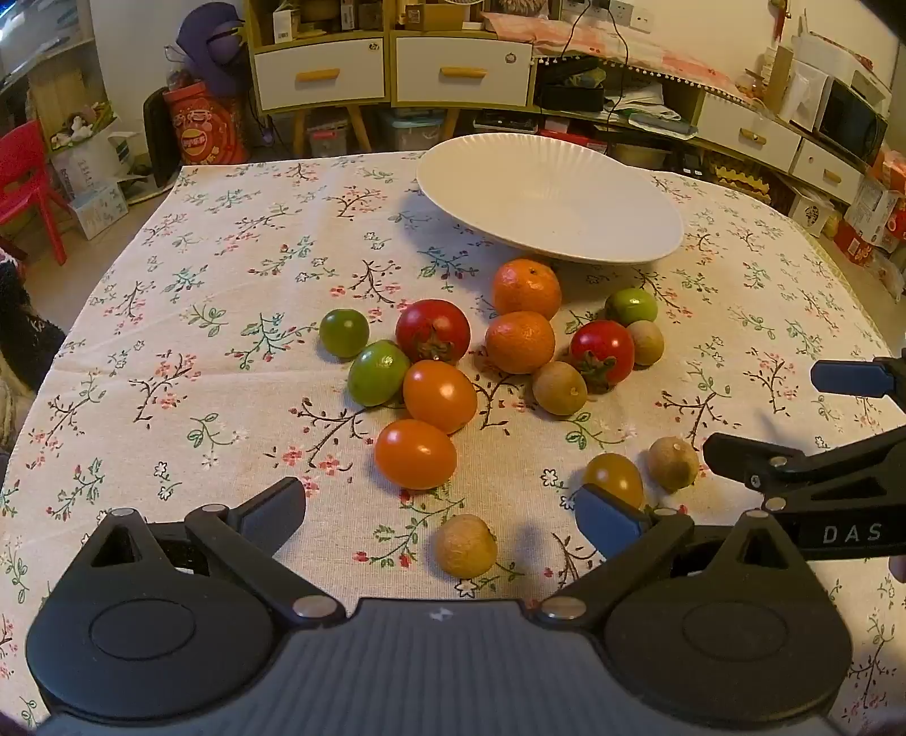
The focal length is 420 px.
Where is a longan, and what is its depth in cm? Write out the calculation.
Pixel: (465, 546)
Endpoints: (436, 564), (491, 531)
Apparent span = √((491 - 436)² + (564 - 531)²) = 64 px
True span ≈ 2.5 cm
Depth = focal length · true span / apparent span = 420 · 2.5 / 64 = 16.4 cm
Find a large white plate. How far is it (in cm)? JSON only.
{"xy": [543, 198], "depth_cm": 33.8}
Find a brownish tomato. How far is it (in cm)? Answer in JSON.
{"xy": [615, 478], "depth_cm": 16.9}
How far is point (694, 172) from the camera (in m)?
1.032
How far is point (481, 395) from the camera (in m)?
0.222
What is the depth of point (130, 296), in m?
0.270
